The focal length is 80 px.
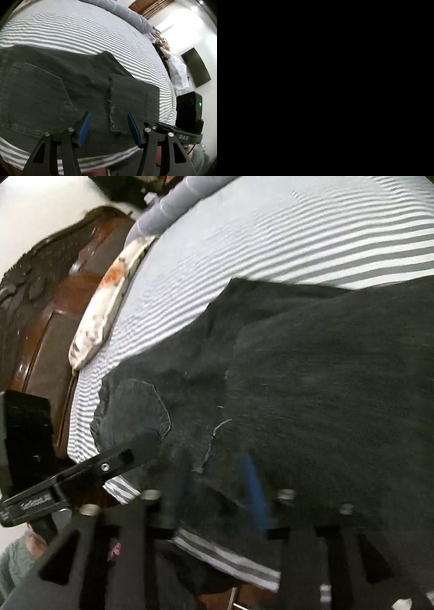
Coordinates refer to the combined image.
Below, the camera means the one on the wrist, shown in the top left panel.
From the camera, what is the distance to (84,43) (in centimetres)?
20.7

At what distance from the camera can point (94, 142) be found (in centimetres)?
12.8

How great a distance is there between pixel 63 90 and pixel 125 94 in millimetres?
148

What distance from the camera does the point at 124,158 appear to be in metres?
0.154

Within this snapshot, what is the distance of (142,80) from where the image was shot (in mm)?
320

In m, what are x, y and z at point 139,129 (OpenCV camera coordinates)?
(0.032, 0.040, 0.077)

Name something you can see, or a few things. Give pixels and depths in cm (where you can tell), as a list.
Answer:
- back pocket [32,97]
- bed [81,34]: 21.2 cm

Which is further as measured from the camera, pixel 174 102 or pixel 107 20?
pixel 174 102

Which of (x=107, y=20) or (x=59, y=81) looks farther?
(x=107, y=20)

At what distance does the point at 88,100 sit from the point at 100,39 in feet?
0.748

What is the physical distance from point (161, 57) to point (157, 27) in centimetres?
154.4

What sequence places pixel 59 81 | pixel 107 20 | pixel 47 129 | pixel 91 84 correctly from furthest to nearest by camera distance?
pixel 107 20 > pixel 91 84 > pixel 59 81 > pixel 47 129

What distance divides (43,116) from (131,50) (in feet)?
1.391

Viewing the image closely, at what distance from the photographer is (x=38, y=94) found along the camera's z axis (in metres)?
0.100

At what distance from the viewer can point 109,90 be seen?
0.632 feet

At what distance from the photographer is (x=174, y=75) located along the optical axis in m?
1.311

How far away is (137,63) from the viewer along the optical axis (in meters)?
0.349

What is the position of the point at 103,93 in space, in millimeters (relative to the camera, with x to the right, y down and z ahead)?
(-13, 5, 181)
